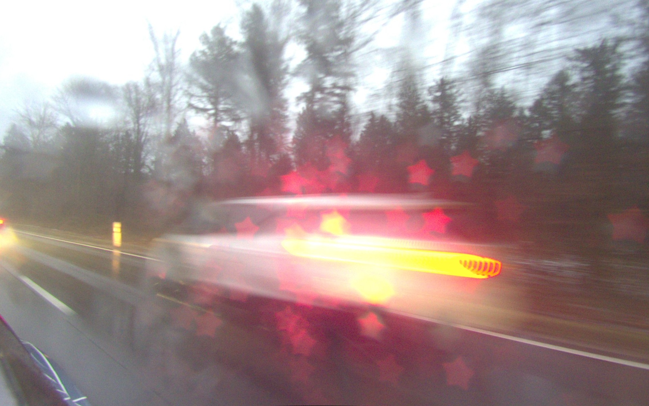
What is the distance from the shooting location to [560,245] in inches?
86.2

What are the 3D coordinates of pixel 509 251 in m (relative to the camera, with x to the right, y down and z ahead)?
(1.30, 0.33, 2.31)

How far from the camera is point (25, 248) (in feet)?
46.0

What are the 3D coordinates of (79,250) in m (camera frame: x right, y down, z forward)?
(-9.60, 1.91, 13.52)

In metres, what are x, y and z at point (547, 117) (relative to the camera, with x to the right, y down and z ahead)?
(7.64, -2.75, 11.29)

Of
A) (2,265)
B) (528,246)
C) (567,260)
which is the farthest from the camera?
(2,265)

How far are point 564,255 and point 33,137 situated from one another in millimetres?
78526

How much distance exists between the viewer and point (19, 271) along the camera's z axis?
8268 millimetres

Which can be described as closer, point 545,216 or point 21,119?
point 545,216

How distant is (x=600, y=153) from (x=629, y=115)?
142 centimetres

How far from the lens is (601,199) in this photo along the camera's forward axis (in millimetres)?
9463

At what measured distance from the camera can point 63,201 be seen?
134ft

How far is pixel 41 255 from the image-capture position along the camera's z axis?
1138cm

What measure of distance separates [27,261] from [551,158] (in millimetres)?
16412

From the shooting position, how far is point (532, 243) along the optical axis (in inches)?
89.7

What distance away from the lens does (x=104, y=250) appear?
44.2 ft

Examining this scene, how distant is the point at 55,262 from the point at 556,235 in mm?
11983

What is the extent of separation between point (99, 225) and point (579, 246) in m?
40.2

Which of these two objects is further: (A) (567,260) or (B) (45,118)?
(B) (45,118)

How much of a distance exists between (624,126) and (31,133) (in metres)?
78.7

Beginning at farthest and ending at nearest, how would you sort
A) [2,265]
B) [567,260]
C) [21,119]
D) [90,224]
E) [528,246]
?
[21,119], [90,224], [2,265], [528,246], [567,260]

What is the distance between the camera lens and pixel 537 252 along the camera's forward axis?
221 centimetres

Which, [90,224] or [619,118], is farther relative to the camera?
[90,224]
